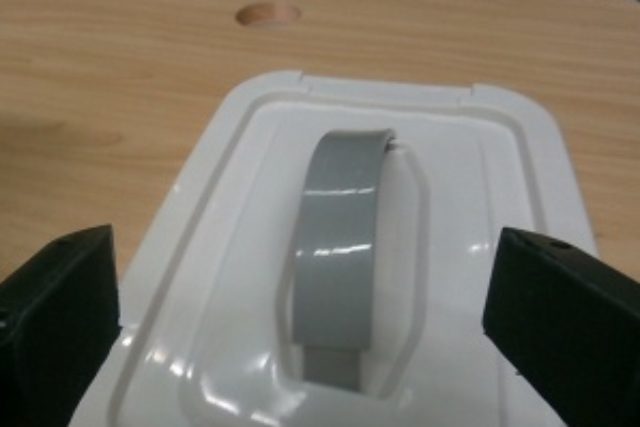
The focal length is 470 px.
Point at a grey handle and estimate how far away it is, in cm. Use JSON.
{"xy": [342, 254], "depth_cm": 14.4}
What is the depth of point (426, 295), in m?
0.177
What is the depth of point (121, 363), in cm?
16.7
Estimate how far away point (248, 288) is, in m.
0.185
